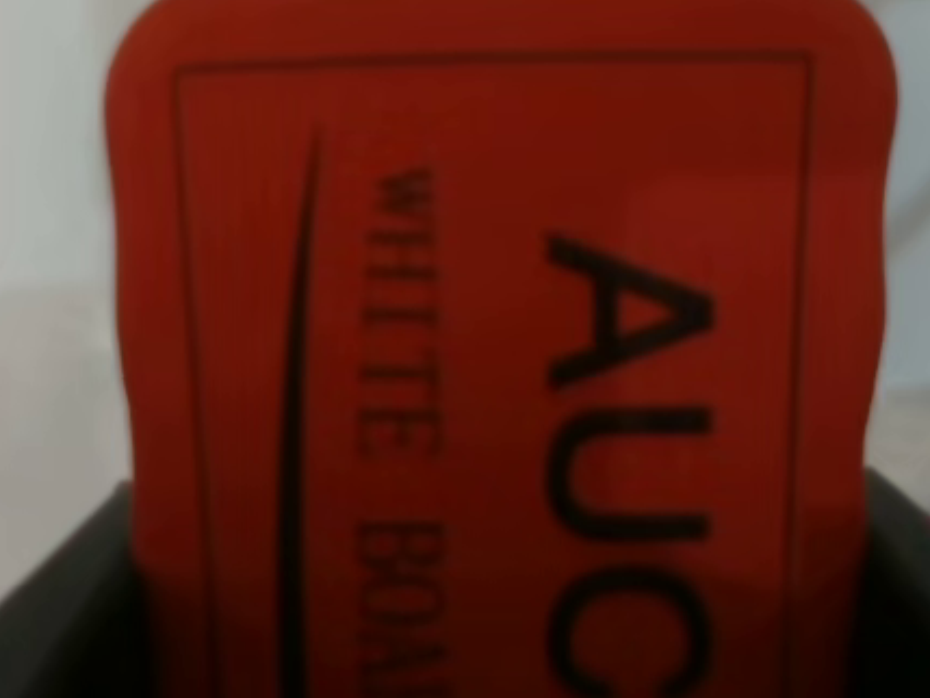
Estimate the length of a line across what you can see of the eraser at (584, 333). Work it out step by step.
True span ≈ 5.3 cm
Edge pixels: (120, 333), (881, 333)
Span in pixels = 881 - 120 = 761 px
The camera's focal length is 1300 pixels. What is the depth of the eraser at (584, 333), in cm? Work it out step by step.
Depth = focal length × true span / span in pixels = 1300 × 5.3 / 761 = 9.1 cm
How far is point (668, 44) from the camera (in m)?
0.088
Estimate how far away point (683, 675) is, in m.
0.095
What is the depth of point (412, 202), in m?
0.090
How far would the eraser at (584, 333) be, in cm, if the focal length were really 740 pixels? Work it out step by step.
Depth = focal length × true span / span in pixels = 740 × 5.3 / 761 = 5.2 cm
